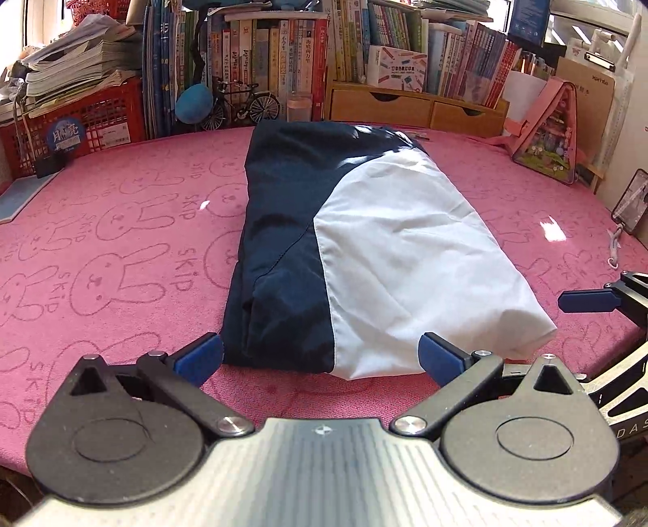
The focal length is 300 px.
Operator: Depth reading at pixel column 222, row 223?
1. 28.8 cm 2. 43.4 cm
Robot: 1.
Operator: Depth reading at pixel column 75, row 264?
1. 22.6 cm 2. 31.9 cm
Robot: 1.
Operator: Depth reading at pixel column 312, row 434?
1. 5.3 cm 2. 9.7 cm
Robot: 1.
